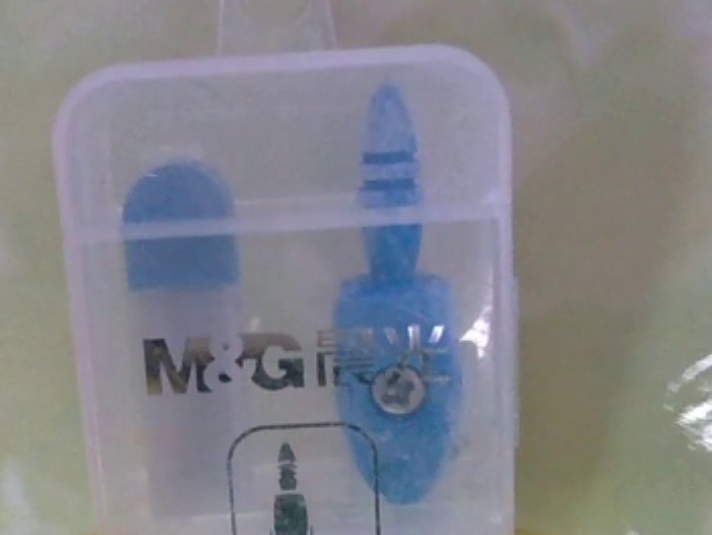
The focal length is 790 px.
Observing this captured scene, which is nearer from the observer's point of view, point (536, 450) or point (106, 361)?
point (106, 361)

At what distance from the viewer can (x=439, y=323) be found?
0.265ft

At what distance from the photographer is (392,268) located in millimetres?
80

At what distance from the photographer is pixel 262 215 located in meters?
0.080

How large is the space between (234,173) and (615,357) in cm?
5.8

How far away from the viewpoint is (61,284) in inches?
4.43

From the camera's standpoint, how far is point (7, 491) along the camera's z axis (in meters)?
0.117

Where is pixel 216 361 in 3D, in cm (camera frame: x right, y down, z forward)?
(-1.4, 1.0, 7.9)

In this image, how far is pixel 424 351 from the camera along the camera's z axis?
81 mm

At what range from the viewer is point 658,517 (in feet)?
0.358

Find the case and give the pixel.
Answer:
(287, 367)

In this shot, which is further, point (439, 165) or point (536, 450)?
point (536, 450)

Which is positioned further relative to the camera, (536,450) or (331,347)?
(536,450)

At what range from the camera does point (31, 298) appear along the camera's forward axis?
0.371 feet

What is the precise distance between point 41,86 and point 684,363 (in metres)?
0.096

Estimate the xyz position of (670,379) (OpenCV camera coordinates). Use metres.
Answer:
(0.041, 0.015, 0.107)

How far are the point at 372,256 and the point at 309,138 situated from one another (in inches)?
0.55

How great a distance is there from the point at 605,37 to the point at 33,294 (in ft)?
0.284
